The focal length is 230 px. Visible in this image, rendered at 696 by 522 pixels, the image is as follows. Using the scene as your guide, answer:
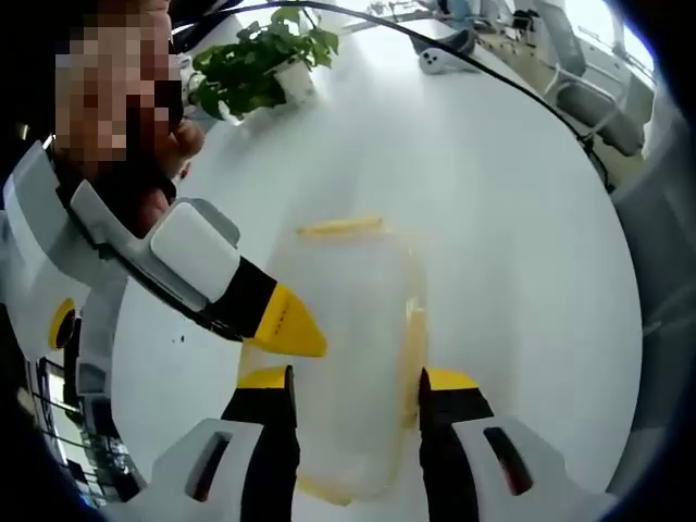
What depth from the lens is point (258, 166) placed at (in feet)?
1.286

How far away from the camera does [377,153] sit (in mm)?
282

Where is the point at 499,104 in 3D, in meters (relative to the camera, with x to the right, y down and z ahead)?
(0.235, -0.254, 0.251)

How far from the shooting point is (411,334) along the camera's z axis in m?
0.176

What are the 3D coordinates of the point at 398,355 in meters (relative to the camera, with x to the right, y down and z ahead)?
(0.036, 0.075, 0.174)

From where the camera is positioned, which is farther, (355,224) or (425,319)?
(355,224)

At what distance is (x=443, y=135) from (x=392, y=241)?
0.573 ft

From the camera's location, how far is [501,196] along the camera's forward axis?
0.641 feet

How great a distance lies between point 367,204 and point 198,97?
500 mm

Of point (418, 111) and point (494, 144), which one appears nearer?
point (494, 144)

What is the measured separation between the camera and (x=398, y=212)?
23.1 centimetres

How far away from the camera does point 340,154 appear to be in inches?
12.15

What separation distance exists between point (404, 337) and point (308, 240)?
0.150 metres

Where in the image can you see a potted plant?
(261,65)

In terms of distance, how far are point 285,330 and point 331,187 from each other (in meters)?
0.232

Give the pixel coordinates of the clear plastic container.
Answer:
(348, 326)

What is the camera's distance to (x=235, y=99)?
0.395 metres

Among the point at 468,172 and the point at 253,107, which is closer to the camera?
the point at 468,172

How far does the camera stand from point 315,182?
0.300m

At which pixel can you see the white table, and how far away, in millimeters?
(489, 218), 192 millimeters
